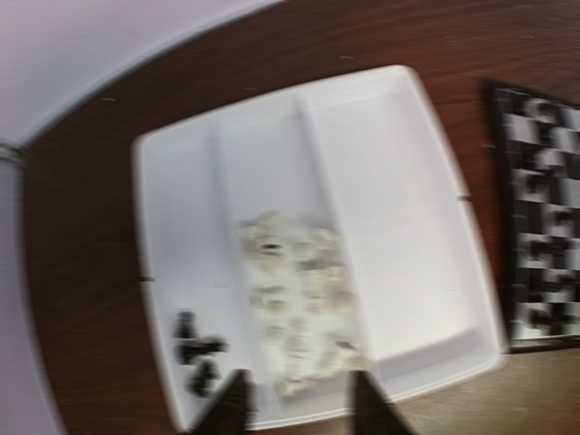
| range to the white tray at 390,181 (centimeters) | 26.3 |
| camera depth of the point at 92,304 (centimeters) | 27.4 |
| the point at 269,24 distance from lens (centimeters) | 32.5 |
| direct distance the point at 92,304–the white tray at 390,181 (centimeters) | 33.1 |
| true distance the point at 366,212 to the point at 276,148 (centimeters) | 10.3 |
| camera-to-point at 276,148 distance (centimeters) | 28.1 |
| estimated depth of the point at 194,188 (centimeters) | 28.3 |
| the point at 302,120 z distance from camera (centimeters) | 28.4 |
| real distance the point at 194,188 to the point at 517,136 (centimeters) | 32.8 |
